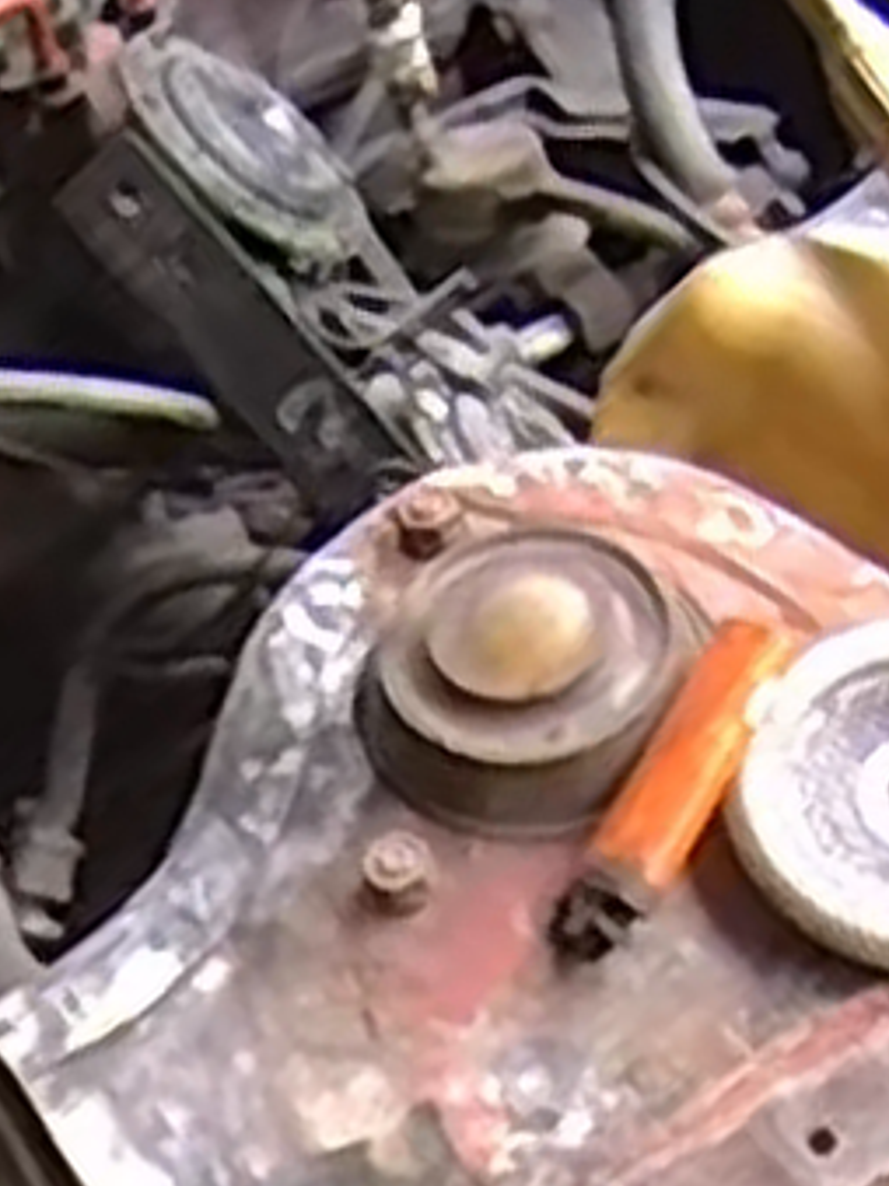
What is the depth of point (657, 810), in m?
0.512
